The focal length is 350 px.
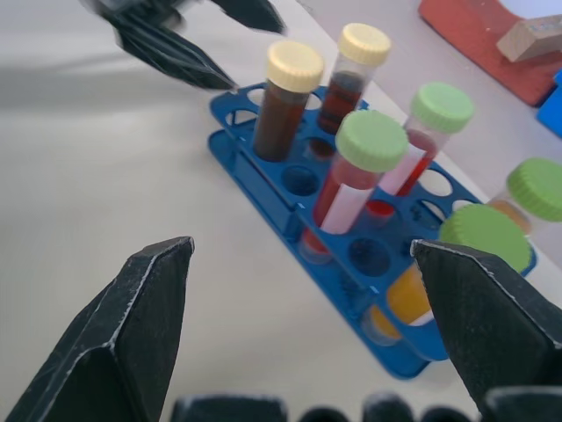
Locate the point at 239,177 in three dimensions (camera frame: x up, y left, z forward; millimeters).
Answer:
(26, 30, 274)

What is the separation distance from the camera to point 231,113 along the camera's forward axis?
0.892 ft

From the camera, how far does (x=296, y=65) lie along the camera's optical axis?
0.650 ft

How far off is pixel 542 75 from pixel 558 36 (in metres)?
0.063

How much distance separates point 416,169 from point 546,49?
423 mm

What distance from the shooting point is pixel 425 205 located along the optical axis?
10.21 inches

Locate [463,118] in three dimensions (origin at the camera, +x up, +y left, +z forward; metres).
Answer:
(0.053, -0.108, 0.198)

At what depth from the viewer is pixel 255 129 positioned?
0.793 ft

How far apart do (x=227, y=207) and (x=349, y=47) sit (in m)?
0.143

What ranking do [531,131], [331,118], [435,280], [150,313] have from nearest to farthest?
[150,313]
[435,280]
[331,118]
[531,131]

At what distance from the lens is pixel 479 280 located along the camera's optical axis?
0.073 m

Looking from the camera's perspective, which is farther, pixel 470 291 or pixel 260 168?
pixel 260 168

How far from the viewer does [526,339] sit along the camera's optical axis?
0.200 feet

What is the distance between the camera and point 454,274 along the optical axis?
0.082 meters

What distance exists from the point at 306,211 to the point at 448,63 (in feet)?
1.288

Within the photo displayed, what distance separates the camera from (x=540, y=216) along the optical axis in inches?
7.01

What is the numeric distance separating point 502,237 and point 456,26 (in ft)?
1.459

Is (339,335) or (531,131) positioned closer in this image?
(339,335)

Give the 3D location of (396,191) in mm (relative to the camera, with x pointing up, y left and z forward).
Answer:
(14, -87, 250)

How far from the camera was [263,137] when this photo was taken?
236 millimetres

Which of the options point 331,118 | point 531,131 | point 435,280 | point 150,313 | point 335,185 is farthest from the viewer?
point 531,131

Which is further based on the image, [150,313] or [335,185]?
[335,185]

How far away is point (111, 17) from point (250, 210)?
158 mm
